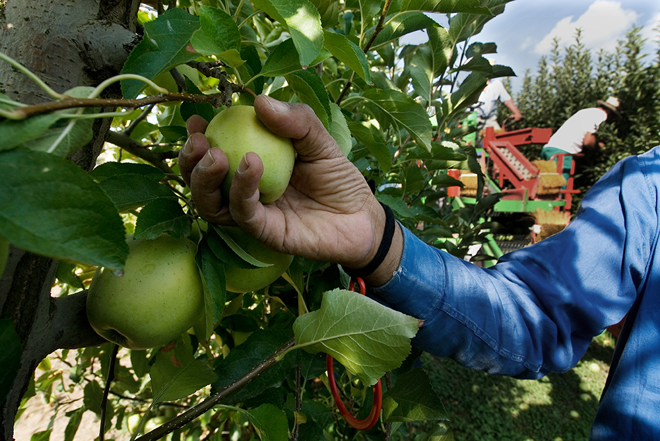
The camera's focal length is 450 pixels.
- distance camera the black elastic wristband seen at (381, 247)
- 410 millimetres
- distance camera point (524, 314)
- 497 millimetres
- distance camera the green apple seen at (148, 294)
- 287 millimetres
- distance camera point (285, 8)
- 250 millimetres
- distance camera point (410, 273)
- 440 millimetres
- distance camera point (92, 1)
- 271 millimetres
